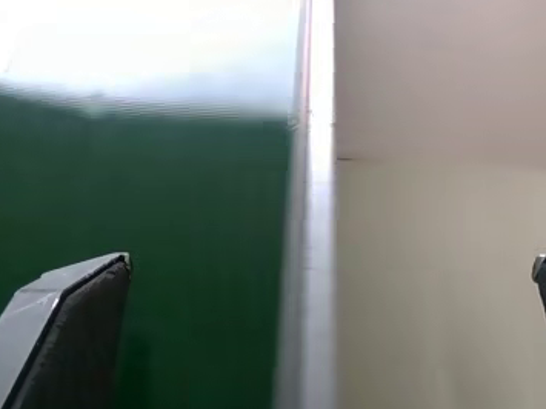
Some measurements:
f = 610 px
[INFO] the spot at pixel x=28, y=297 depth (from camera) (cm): 7.7
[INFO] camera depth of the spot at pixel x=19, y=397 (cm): 6.2
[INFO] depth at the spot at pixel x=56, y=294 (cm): 7.7
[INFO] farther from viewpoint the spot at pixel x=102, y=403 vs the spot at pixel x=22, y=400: spot at pixel x=102, y=403
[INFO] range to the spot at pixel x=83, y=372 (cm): 7.7
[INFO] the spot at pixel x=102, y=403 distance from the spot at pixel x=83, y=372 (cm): 0.8
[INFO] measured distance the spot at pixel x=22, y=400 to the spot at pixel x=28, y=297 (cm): 1.8
